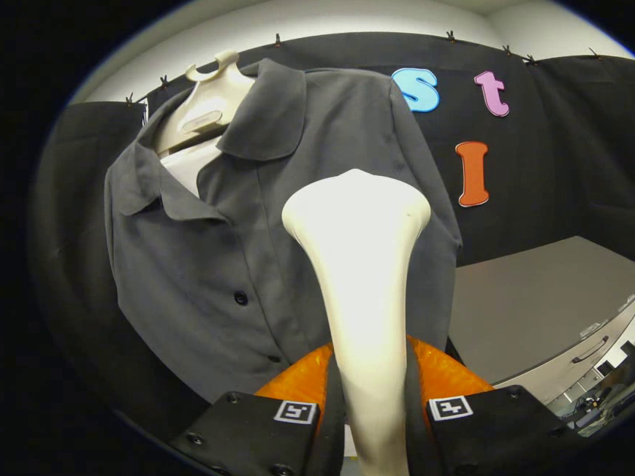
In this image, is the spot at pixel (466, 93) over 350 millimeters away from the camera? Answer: Yes.
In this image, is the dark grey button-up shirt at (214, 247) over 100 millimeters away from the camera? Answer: Yes.
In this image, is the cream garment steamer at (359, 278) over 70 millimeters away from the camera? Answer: Yes.
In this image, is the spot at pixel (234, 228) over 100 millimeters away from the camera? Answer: Yes.
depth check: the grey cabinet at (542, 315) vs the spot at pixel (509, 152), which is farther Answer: Given the grey cabinet at (542, 315) and the spot at pixel (509, 152), the farther one from the lens is the spot at pixel (509, 152).
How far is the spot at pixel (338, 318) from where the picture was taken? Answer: From the lens, the spot at pixel (338, 318) is about 109 millimeters away.
